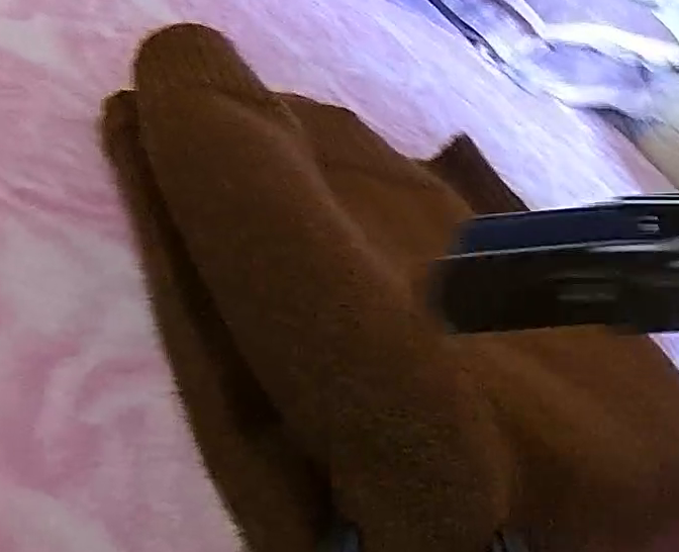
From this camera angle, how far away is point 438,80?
67.9cm

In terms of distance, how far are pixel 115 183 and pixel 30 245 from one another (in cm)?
5.5

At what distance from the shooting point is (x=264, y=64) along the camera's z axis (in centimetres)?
43.1

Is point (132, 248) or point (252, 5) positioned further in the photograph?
point (252, 5)

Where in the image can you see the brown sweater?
(342, 317)

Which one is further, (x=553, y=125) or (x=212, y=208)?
(x=553, y=125)

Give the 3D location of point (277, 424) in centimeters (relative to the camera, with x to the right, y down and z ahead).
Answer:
(-1.6, 3.8, 19.3)

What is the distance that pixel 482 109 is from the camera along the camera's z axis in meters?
0.70

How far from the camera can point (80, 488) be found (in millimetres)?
160

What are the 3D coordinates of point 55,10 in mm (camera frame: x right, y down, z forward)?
(-137, -127, 325)

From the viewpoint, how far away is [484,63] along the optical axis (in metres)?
0.94

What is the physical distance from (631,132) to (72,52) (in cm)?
113.7

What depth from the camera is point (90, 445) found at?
171 mm

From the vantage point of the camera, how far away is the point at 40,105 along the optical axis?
0.863 ft

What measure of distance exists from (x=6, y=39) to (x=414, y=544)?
0.854 feet

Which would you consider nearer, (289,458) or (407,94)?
(289,458)

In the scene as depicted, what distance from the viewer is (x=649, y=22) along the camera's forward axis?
1110mm

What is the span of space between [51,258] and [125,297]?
0.084 ft
